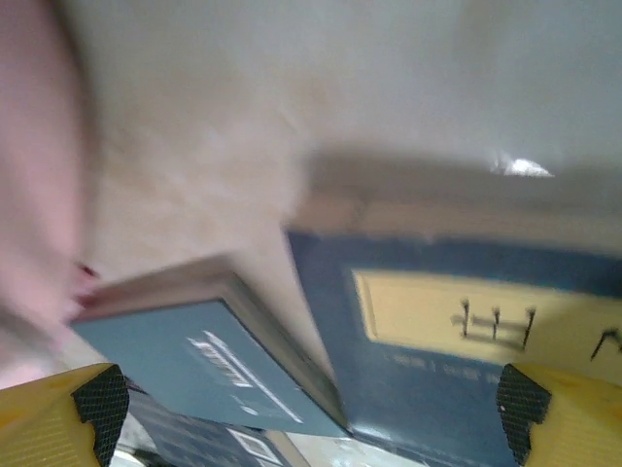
Can you see a teal book?
Yep.
Estimate depth: the yellow label seen at (437, 329). Give it in m. Write "None" for anything that's not in the picture.
0.097 metres.
what's the gap in depth from the point at (347, 92) to the point at (171, 184)
Give it in m.
0.042 metres.
From the camera's point of view, is the point at (176, 447) more than 0.7 metres away?
Nope.
